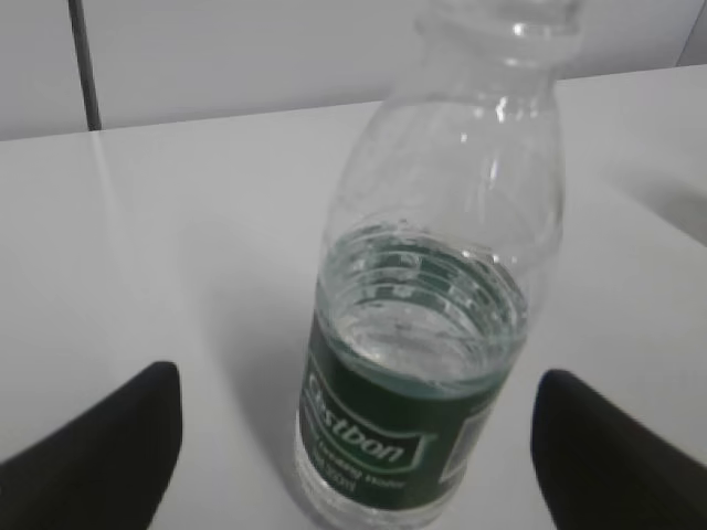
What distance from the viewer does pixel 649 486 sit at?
7.9 cm

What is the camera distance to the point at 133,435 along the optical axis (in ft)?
0.309

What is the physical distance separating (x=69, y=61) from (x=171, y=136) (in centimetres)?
7.6

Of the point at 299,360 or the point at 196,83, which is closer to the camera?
the point at 299,360

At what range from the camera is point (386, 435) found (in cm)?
13.8

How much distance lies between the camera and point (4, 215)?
0.292m

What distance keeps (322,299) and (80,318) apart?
15.0cm

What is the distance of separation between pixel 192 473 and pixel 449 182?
0.855ft

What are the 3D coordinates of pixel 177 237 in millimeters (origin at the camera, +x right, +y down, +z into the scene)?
(-95, -5, 294)

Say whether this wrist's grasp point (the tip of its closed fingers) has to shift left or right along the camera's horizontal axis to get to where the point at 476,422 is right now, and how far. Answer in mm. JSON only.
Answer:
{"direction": "right", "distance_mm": 30}

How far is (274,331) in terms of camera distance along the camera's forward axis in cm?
24.7

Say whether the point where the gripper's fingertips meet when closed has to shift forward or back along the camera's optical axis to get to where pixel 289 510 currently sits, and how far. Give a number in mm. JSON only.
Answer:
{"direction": "forward", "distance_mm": 61}

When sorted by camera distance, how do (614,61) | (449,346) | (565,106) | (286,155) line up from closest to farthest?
(449,346)
(286,155)
(565,106)
(614,61)

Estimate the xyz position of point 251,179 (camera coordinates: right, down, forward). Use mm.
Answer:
(-67, -44, 354)

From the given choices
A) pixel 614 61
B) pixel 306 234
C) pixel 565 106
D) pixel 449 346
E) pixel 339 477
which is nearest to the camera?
pixel 449 346

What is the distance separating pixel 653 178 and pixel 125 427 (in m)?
0.438

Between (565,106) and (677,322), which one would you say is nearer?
(677,322)

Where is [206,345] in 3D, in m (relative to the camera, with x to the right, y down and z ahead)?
(-0.064, 0.042, 0.235)

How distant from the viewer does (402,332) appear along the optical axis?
127 mm

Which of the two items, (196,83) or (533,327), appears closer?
(533,327)

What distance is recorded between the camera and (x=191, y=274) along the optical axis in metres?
0.272

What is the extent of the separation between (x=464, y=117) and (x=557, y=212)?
0.513ft

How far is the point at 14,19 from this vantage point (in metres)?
0.325

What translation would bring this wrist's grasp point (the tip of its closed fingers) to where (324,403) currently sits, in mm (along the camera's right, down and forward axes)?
(-10, 11, 28)

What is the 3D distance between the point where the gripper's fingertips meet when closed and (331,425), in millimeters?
33

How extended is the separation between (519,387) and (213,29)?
12.28 inches

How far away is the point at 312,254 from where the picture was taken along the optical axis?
297 mm
